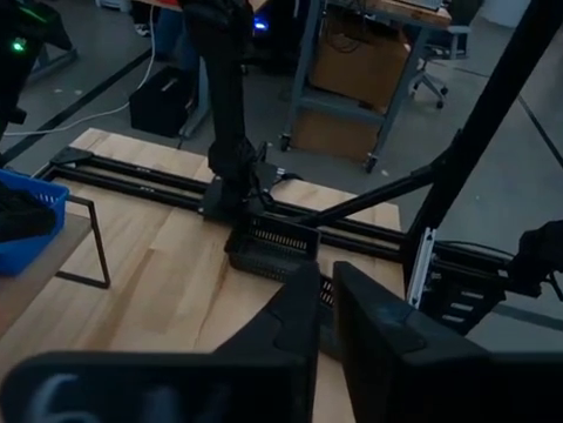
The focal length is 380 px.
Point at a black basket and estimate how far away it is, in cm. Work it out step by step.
Position in the image: (272, 244)
Opposite edges: (230, 237), (315, 259)
Size in pixels = √((315 - 230)² + (259 - 237)²) = 88 px
Actual size ≈ 16.6 cm
Depth = focal length × actual size / size in pixels = 380 × 16.6 / 88 = 71.7 cm
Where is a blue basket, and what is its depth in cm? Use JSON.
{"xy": [14, 253], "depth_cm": 39.9}
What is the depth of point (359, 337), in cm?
7.9
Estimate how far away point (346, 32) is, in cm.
211.8
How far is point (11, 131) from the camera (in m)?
2.260
